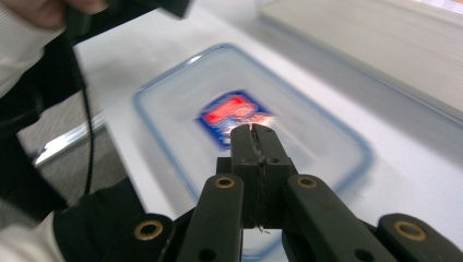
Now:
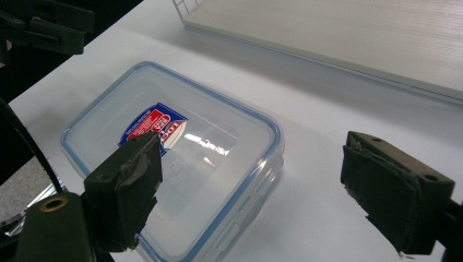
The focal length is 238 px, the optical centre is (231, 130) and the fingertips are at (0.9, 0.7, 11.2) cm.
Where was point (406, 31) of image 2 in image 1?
out of view
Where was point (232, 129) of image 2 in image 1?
[319, 137]
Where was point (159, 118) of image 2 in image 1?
[241, 105]
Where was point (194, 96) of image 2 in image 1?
[280, 93]
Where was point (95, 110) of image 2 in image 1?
[172, 78]
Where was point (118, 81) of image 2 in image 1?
[197, 56]
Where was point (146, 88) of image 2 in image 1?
[228, 71]
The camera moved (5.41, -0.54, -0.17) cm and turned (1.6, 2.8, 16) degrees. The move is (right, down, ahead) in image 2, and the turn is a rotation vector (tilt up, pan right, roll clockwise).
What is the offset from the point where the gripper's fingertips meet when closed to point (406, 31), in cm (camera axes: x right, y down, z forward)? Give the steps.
Match in image 1: out of view, so can't triangulate
Depth by eye ≈ 25.5 cm
Right of the camera ≈ 19.0 cm
Down from the camera ≈ -10.8 cm
From the fingertips = (right, down, depth) − fingertips = (19.0, -10.8, 25.5) − (0.9, 0.7, 11.2) = (18.1, -11.5, 14.3) cm
Between the fingers? no
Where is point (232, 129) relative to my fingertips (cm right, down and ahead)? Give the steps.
Match in image 1: (319, 137)
Lens distortion: small
Without the rotation = (319, 137) rotated by (-1.6, -2.8, -16) degrees = (306, 121)
Disparity in x = 306 − 232 = 74 px
Pixels from centre = 306 − 231 = 75 px
Depth = (focal length × move right − pixels from centre × move ahead) ÷ disparity = (238 × 5.41 − 75 × (-0.17)) ÷ 74 = (1287.58 − (-12.75)) ÷ 74 = 1300.33 ÷ 74 = 17.6 cm
Right of the camera = (x − centre x) × depth ÷ focal length = (232 − 231) × 17.6 ÷ 238 = 0.1 cm
Down from the camera = (y − centre y) × depth ÷ focal length = (129 − 130) × 17.6 ÷ 238 = -0.1 cm
From the fingertips = (right, down, depth) − fingertips = (0.1, -0.1, 17.6) − (0.9, 0.7, 11.2) = (-0.8, -0.8, 6.4) cm
Between the fingers? no
